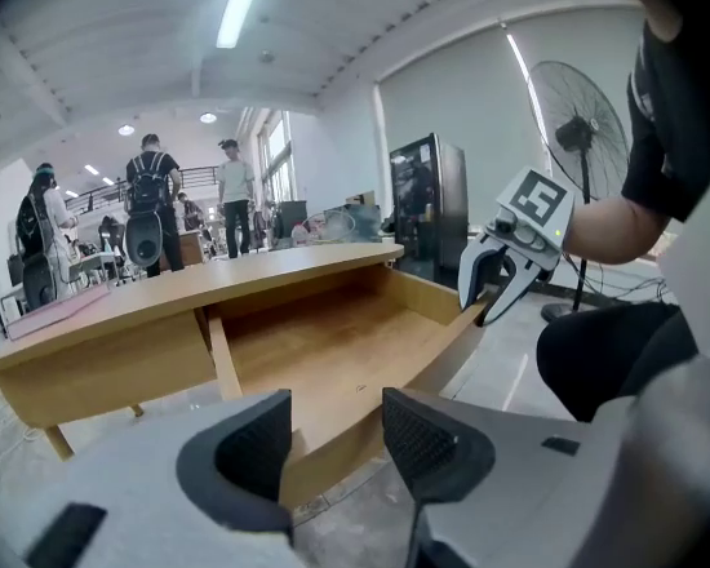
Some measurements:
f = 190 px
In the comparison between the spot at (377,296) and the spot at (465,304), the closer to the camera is the spot at (465,304).
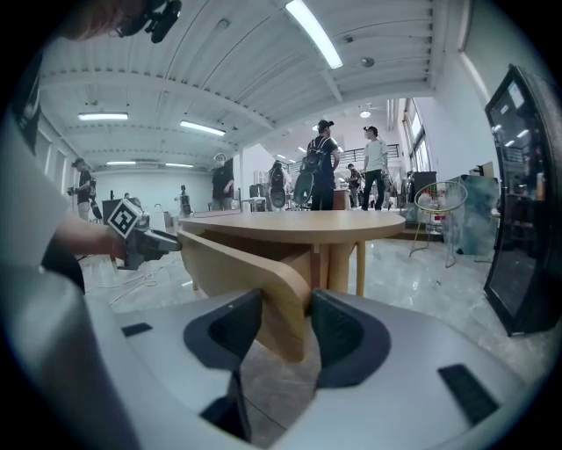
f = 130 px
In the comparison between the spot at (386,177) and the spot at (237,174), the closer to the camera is the spot at (386,177).
